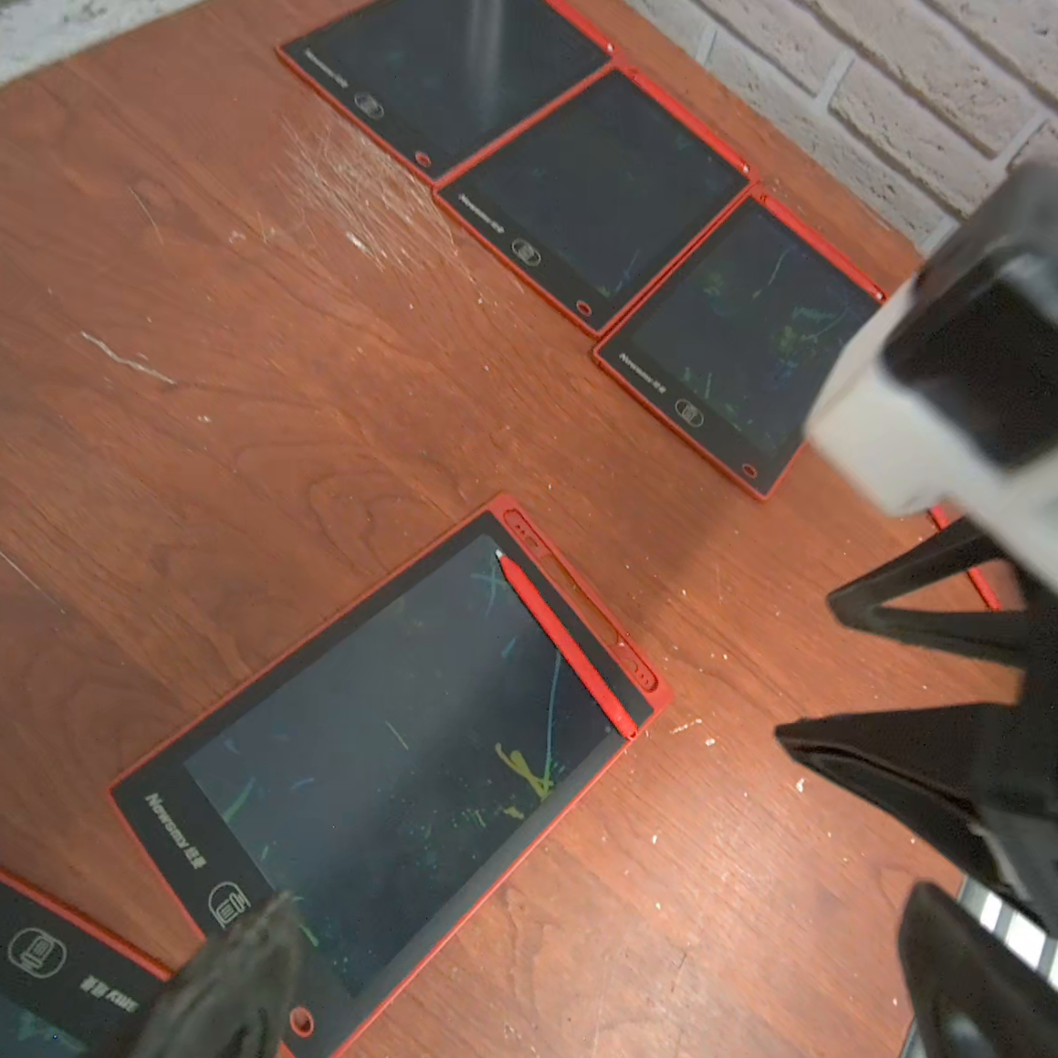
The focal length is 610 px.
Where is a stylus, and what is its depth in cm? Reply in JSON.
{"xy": [560, 637], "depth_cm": 32.7}
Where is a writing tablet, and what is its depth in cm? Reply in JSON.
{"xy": [384, 770], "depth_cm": 28.7}
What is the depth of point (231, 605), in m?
0.295
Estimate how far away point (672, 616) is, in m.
0.346
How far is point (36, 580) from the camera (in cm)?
28.0
